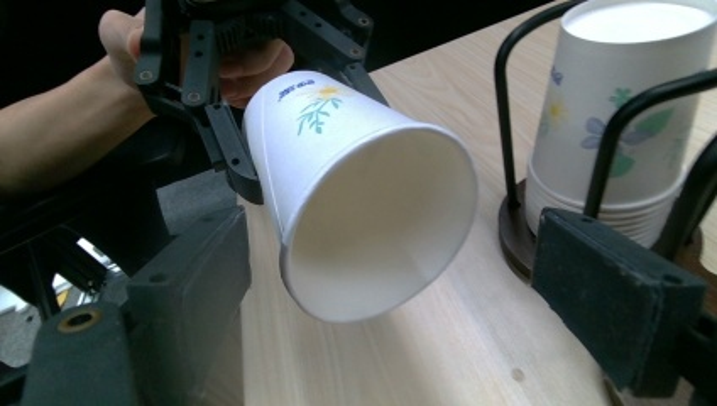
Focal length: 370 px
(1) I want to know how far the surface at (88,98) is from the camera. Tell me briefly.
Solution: About 28.7 centimetres.
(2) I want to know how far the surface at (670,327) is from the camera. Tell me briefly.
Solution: About 5.9 centimetres.
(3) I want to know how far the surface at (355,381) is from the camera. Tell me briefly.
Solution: About 20.7 centimetres.
